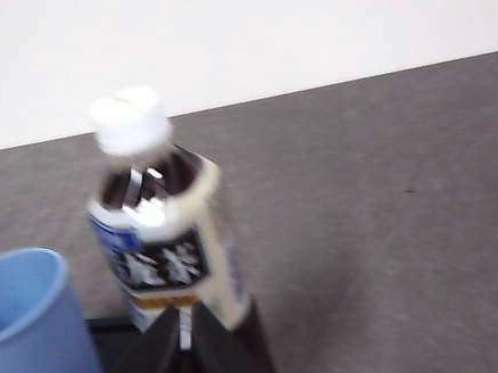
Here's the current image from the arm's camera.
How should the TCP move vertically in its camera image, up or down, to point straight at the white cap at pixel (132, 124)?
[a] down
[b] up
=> [b] up
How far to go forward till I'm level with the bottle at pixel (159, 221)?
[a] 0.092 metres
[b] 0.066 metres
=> [a] 0.092 metres
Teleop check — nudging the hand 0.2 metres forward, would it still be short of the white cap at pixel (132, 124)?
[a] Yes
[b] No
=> [b] No
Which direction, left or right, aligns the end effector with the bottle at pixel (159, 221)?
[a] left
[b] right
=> [a] left
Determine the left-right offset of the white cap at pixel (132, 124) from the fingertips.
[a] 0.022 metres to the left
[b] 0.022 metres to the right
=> [a] 0.022 metres to the left
